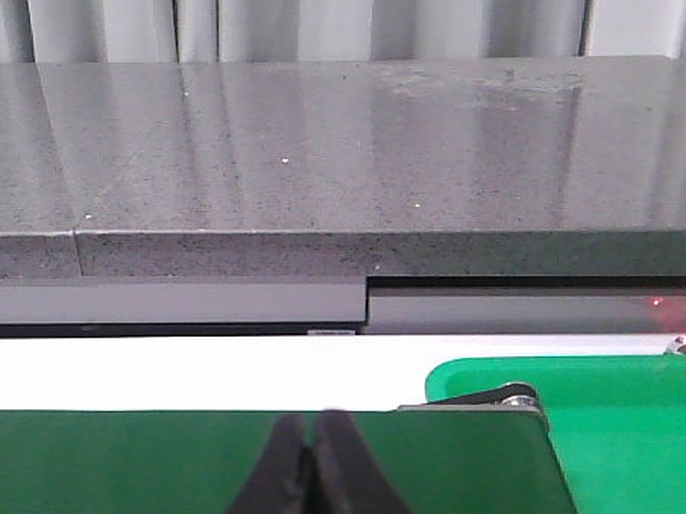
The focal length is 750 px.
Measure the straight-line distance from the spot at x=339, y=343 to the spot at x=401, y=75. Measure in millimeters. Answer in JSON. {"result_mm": 545}
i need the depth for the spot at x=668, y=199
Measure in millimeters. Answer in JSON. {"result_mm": 622}
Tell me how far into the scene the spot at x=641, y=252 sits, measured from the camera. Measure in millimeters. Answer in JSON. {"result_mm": 576}
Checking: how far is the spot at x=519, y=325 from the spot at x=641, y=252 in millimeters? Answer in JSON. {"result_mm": 107}
